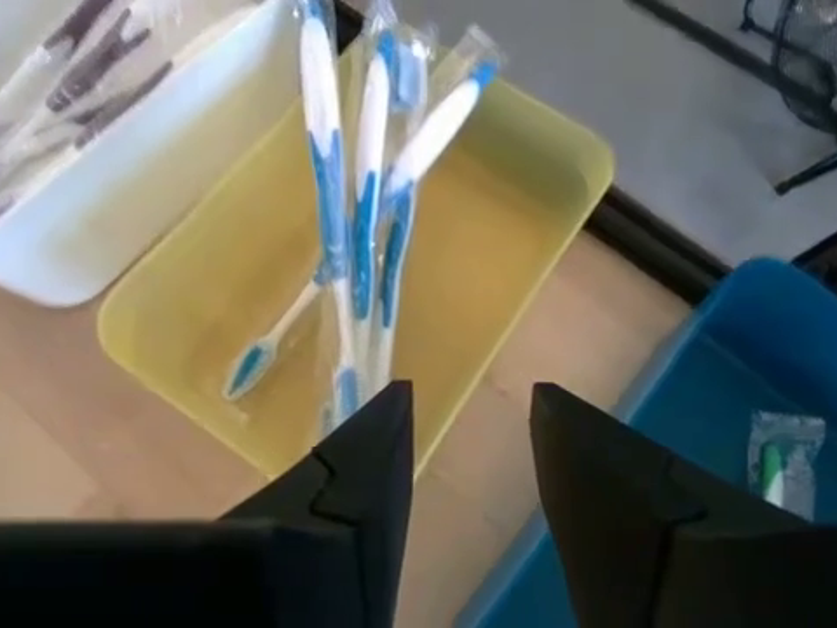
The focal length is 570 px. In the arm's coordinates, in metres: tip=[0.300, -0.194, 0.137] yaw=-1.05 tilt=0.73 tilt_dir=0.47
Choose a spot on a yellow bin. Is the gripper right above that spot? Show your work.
Yellow bin: at (471, 227)
Going straight down, the gripper lands at: (432, 479)
Error right in the picture ≈ 0.021 m
Error up in the picture ≈ 0.125 m
Picture right, in the arm's axes = (cos(yaw), sin(yaw)) = (cos(-1.05), sin(-1.05)) = (0.498, -0.867)
Picture up, in the arm's axes = (-sin(yaw), cos(yaw)) = (0.867, 0.498)
Move = error right × picture right + error up × picture up = 0.021 × (0.498, -0.867) + 0.125 × (0.867, 0.498) = (0.119, 0.044) m
Goal = tip + move = (0.300, -0.194) + (0.119, 0.044) = (0.419, -0.150) m
Distance to move = √(0.119² + 0.044²) = 0.127 m
Lined up (within 0.02 m)? 0.127 ≥ 0.02, so no
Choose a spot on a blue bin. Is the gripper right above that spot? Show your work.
Blue bin: at (813, 402)
Going straight down, the gripper lands at: (432, 479)
Error right in the picture ≈ 0.177 m
Error up in the picture ≈ 0.033 m
Picture right, in the arm's axes = (cos(yaw), sin(yaw)) = (cos(-1.05), sin(-1.05)) = (0.498, -0.867)
Picture up, in the arm's axes = (-sin(yaw), cos(yaw)) = (0.867, 0.498)
Move = error right × picture right + error up × picture up = 0.177 × (0.498, -0.867) + 0.033 × (0.867, 0.498) = (0.117, -0.137) m
Goal = tip + move = (0.300, -0.194) + (0.117, -0.137) = (0.417, -0.331) m
Distance to move = √(0.117² + (-0.137)²) = 0.180 m
Lined up (within 0.02 m)? 0.180 ≥ 0.02, so no
